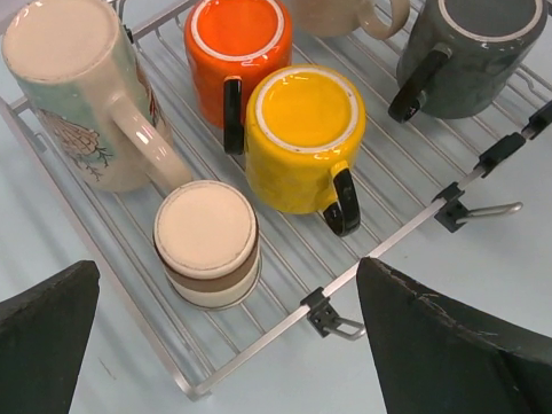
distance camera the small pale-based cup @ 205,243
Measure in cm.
27.6 cm.
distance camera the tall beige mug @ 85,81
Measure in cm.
26.8 cm.
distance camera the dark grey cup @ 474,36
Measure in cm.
31.3 cm.
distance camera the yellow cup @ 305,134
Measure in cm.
30.0 cm.
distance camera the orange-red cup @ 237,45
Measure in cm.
33.2 cm.
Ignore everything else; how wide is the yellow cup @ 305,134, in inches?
3.0 in.
